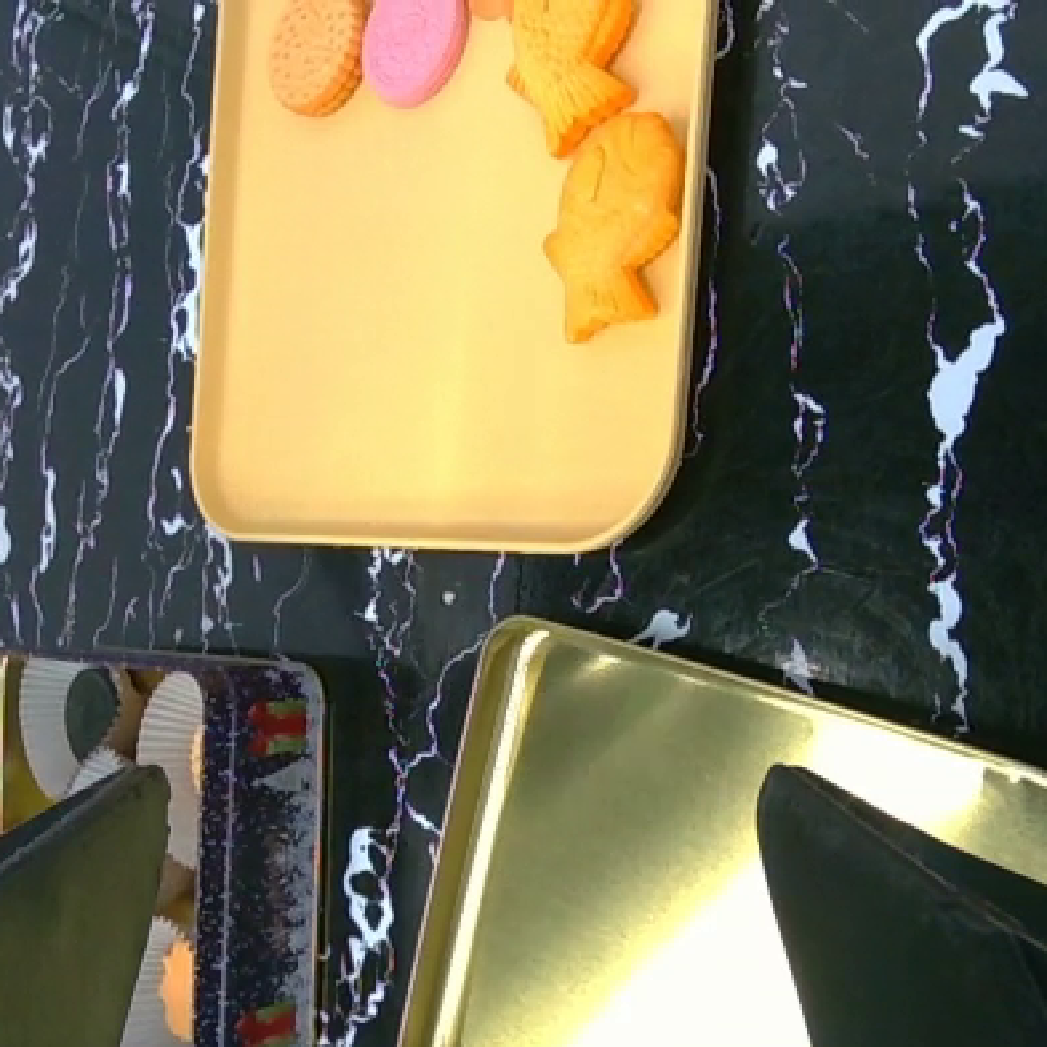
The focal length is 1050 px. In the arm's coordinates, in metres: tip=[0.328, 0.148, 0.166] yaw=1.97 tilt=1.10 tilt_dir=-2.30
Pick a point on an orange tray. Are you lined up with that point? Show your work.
Orange tray: at (392, 398)
Where the gripper would land if it went straight down: (849, 754)
Gap right in the image ≈ -0.154 m
Gap up in the image ≈ 0.124 m
Image right, in the arm's axes = (cos(yaw), sin(yaw)) = (cos(1.97), sin(1.97)) = (-0.389, 0.921)
Image up, in the arm's axes = (-sin(yaw), cos(yaw)) = (-0.921, -0.389)
Move = gap right × image right + gap up × image up = -0.154 × (-0.389, 0.921) + 0.124 × (-0.921, -0.389) = (-0.054, -0.190) m
New position = tip + move = (0.328, 0.148) + (-0.054, -0.190) = (0.274, -0.042) m
Distance to move = √((-0.054)² + (-0.190)²) = 0.198 m
Lined up (within 0.02 m)? 0.198 ≥ 0.02, so no
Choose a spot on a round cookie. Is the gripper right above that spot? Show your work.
Round cookie: at (315, 41)
Where the gripper would land if it went straight down: (849, 754)
Gap right in the image ≈ -0.177 m
Gap up in the image ≈ 0.259 m
Image right, in the arm's axes = (cos(yaw), sin(yaw)) = (cos(1.97), sin(1.97)) = (-0.389, 0.921)
Image up, in the arm's axes = (-sin(yaw), cos(yaw)) = (-0.921, -0.389)
Move = gap right × image right + gap up × image up = -0.177 × (-0.389, 0.921) + 0.259 × (-0.921, -0.389) = (-0.170, -0.264) m
New position = tip + move = (0.328, 0.148) + (-0.170, -0.264) = (0.158, -0.116) m
Distance to move = √((-0.170)² + (-0.264)²) = 0.314 m
Lined up (within 0.02 m)? 0.314 ≥ 0.02, so no
